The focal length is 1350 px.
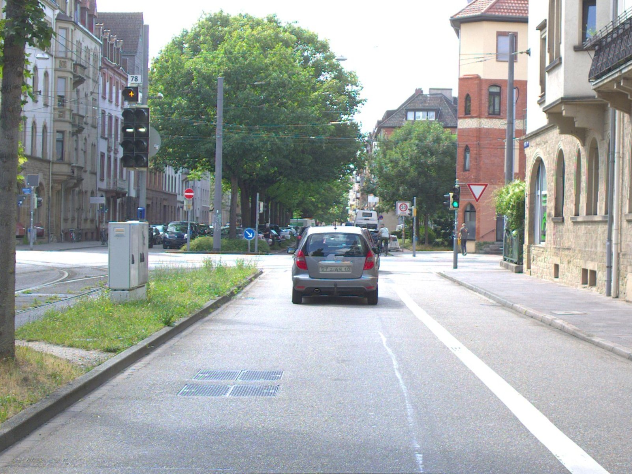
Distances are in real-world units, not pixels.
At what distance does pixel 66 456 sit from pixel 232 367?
5.73 metres

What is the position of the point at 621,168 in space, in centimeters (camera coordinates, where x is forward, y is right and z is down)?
(3142, 711, -158)

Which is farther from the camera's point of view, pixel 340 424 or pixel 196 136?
pixel 196 136

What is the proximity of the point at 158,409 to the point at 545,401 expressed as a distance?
11.7 ft

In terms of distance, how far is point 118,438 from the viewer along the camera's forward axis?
31.9ft

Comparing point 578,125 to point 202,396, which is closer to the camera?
point 202,396

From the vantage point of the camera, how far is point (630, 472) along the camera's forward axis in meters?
8.84

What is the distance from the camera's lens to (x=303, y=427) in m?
10.4

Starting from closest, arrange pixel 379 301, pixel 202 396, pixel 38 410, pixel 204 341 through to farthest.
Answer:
1. pixel 38 410
2. pixel 202 396
3. pixel 204 341
4. pixel 379 301

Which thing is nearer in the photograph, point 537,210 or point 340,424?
point 340,424

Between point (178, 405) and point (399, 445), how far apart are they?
2.65 meters

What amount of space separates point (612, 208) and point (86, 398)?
22193 millimetres

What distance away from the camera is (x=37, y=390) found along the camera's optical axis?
11467 mm

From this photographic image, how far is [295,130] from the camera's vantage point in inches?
3075

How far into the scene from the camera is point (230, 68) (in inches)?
3018

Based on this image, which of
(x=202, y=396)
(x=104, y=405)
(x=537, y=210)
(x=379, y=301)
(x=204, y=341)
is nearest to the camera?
(x=104, y=405)

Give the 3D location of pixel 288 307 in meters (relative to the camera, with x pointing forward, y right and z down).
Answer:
(25.86, -0.51, 1.33)

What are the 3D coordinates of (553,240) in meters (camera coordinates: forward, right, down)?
(42.85, 7.52, 0.11)

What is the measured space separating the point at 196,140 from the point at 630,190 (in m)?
51.7

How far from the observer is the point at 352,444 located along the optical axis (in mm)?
9607

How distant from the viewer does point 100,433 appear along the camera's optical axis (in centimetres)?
996

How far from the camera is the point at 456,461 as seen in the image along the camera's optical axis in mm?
9029

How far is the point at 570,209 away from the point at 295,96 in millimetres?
40154
